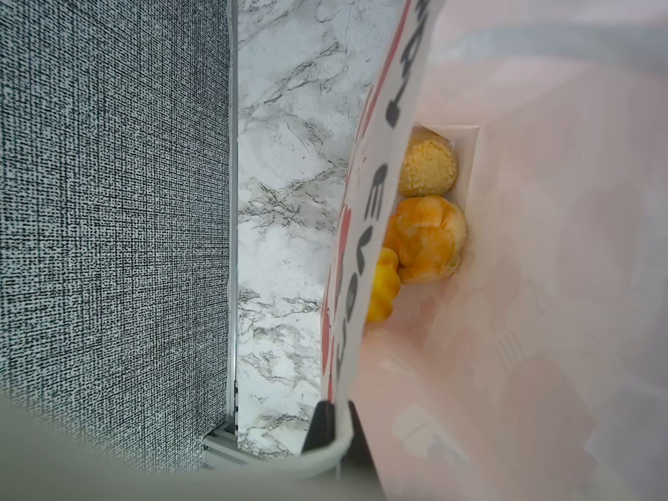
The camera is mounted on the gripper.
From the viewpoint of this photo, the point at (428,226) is 8 in away.
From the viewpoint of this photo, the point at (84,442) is 12 in away.
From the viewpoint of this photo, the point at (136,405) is 14 in away.
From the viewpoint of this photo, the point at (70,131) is 11 in away.
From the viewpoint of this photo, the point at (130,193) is 13 in away.
